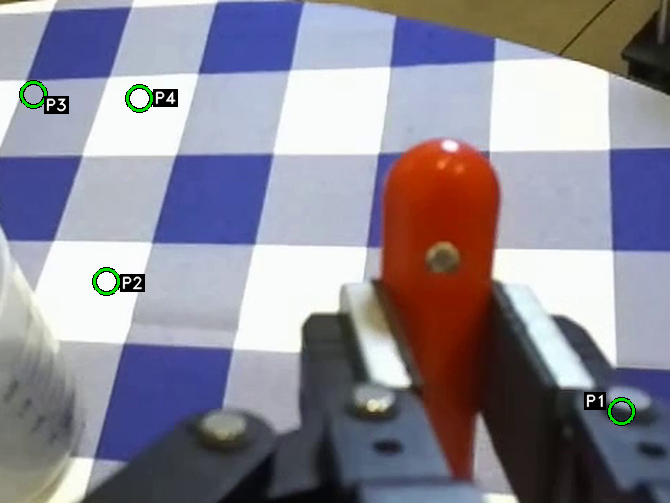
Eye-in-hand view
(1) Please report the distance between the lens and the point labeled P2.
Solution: 38.4 cm
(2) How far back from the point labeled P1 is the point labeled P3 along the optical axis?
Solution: 32.1 cm
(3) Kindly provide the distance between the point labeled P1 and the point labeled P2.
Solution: 28.1 cm
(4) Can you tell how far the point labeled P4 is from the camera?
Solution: 43.8 cm
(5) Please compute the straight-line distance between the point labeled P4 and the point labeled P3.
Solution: 5.3 cm
